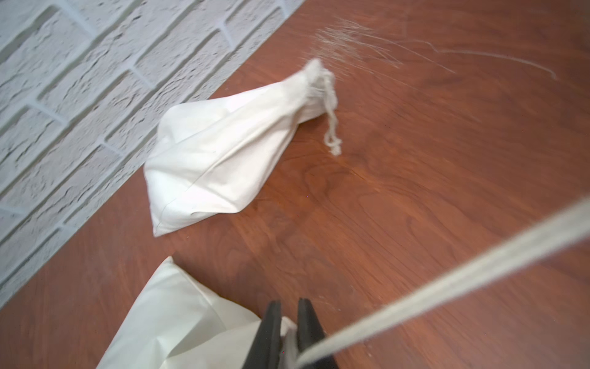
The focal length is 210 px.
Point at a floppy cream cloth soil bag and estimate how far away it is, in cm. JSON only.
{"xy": [224, 139], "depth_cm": 20.3}
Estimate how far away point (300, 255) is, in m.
0.217
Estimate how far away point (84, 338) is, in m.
0.294
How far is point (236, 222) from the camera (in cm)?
26.6
